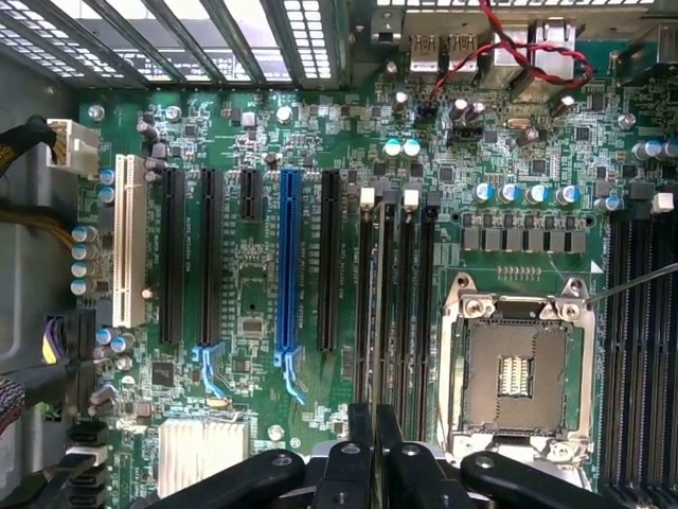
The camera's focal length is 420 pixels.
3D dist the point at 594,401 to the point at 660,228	92 millimeters
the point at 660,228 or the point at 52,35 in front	the point at 52,35
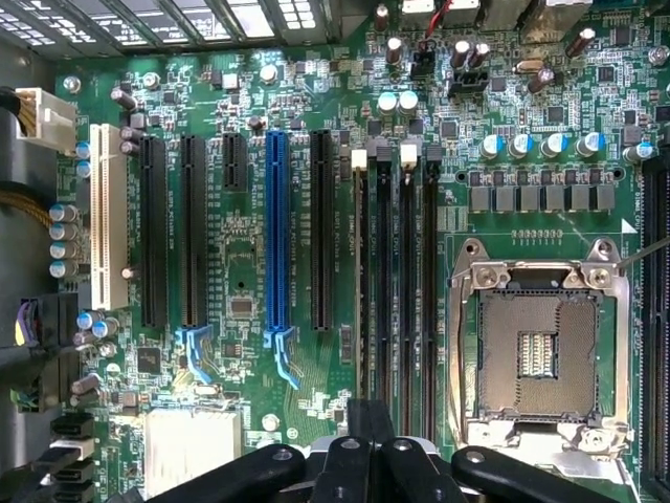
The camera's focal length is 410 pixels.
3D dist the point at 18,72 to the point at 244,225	130 millimeters
